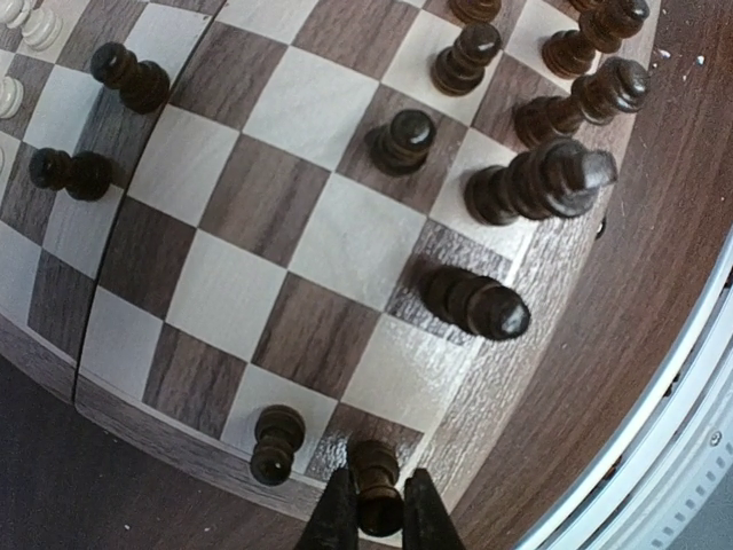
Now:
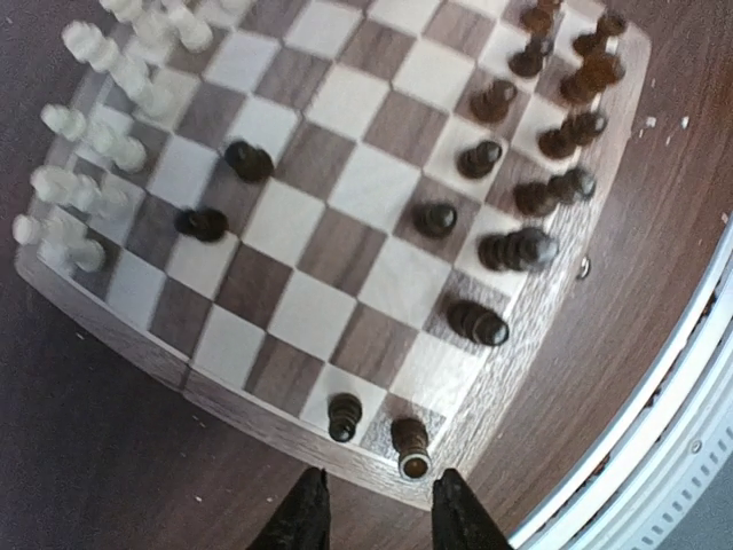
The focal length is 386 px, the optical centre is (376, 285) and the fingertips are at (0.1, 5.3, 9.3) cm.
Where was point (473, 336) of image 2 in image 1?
[464, 317]
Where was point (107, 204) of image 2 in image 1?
out of view
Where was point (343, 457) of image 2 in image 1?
[284, 489]
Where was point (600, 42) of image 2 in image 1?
out of view
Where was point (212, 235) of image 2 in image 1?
[93, 189]
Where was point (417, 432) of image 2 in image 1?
[381, 461]
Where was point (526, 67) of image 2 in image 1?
out of view
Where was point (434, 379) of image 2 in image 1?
[405, 381]
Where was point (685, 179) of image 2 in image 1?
[705, 124]
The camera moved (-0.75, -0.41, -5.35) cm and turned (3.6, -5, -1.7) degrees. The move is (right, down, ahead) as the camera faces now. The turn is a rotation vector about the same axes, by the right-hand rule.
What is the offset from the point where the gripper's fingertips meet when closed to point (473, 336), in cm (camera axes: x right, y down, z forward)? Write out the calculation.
In image 1: (464, 317)
Lens distortion: small
Without the rotation = (464, 317) rotated by (-3.6, 5, 1.7) degrees = (500, 346)
Parallax in x = 500 - 473 = 27 px
Pixels from centre = 500 - 376 = 124 px
Depth = (focal length * move right - pixels from centre * move ahead) / parallax = (386 * (-0.75) - 124 * (-5.35)) / 27 = (-289.5 - (-663.4)) / 27 = 373.9 / 27 = 13.8 cm
Right of the camera = (x - centre x) * depth / focal length = (473 - 376) * 13.8 / 386 = 3.5 cm
Down from the camera = (y - centre y) * depth / focal length = (336 - 285) * 13.8 / 386 = 1.8 cm
From the fingertips = (right, down, depth) - fingertips = (3.5, 1.8, 13.8) - (0.1, 5.3, 9.3) = (3.4, -3.5, 4.5) cm
Between the fingers? no
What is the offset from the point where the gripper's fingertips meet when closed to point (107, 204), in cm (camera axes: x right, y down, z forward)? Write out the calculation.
In image 1: out of view, so can't triangulate
Estimated depth ~ 14.8 cm
Right of the camera ~ -12.6 cm
Down from the camera ~ -3.8 cm
From the fingertips = (right, down, depth) - fingertips = (-12.6, -3.8, 14.8) - (0.1, 5.3, 9.3) = (-12.7, -9.1, 5.5) cm
Between the fingers? no
